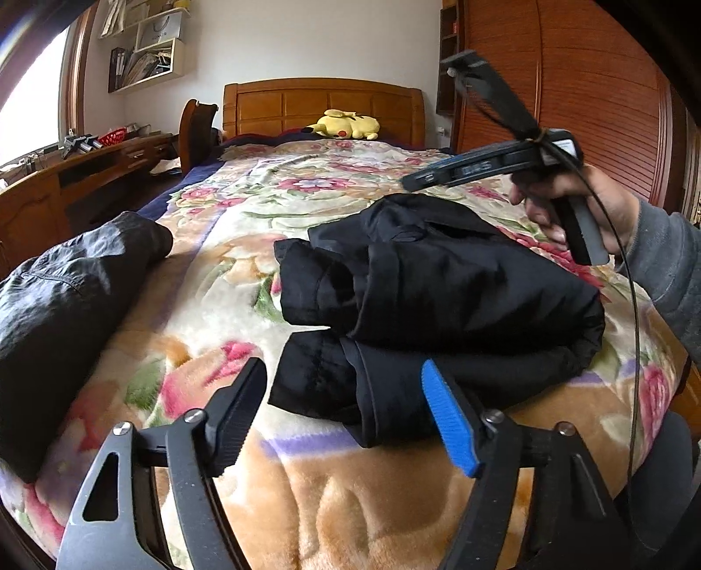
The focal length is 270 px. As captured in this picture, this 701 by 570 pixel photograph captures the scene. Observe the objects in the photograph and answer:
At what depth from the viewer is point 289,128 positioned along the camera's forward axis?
154.5 cm

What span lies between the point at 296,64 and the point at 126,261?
77.15 inches

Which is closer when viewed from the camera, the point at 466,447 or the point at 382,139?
the point at 466,447

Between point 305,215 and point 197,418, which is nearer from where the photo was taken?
point 197,418

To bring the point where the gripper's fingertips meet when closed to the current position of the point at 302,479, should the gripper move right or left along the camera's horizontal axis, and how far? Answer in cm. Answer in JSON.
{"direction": "left", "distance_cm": 2.1}

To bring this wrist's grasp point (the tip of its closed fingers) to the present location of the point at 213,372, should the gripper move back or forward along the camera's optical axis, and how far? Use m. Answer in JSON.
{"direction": "forward", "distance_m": 0.045}

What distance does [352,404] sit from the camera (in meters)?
0.135

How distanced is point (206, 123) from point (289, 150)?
1.606ft

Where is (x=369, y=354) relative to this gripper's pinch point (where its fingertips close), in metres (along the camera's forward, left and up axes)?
(0.007, -0.013, 0.005)

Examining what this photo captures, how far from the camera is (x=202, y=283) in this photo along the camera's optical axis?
10.90 inches

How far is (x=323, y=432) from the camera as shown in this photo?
0.449ft

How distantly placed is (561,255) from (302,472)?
0.545m

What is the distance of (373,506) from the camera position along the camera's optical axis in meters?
0.100

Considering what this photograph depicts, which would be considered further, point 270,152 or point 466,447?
point 270,152

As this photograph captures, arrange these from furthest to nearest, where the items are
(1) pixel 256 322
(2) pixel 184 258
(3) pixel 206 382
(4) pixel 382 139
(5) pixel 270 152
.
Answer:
(4) pixel 382 139
(5) pixel 270 152
(2) pixel 184 258
(1) pixel 256 322
(3) pixel 206 382

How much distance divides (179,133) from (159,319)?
1.094 meters

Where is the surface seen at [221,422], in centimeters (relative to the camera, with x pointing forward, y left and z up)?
(6.9, 3.7, -3.8)

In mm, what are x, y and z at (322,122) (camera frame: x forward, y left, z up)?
(1425, 138, 1066)

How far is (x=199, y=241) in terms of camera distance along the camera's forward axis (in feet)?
1.209

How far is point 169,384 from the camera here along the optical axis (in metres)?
0.161

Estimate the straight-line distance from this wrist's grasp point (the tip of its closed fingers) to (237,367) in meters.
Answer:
0.094

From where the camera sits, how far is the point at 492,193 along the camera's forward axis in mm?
750

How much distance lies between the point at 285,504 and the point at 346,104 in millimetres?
2030

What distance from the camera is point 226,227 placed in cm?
41.3

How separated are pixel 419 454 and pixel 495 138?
5.422 ft

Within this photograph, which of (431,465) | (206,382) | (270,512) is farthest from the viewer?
(206,382)
